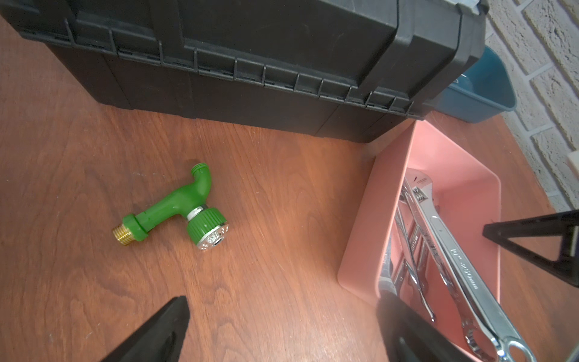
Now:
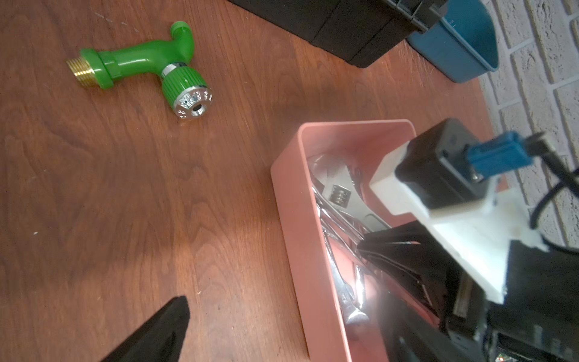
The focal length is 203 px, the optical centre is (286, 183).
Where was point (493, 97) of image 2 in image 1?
[520, 124]
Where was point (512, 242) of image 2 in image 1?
out of view
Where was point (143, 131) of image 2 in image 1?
[174, 266]
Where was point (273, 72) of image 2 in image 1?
[281, 175]
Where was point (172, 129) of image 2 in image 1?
[196, 257]
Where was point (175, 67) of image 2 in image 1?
[198, 211]
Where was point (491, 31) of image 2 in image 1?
[500, 67]
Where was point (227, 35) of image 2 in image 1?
[238, 153]
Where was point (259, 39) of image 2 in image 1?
[266, 148]
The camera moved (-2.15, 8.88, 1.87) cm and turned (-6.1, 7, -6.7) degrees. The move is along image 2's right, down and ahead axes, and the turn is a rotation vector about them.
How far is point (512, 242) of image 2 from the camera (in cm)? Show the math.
Same point in image 1: out of view, so can't triangulate
Depth: about 12.3 cm
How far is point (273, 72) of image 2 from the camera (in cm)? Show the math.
Same point in image 1: (281, 175)
Lens distortion: small, but non-square pixels can throw off triangulation
Depth: about 25.8 cm
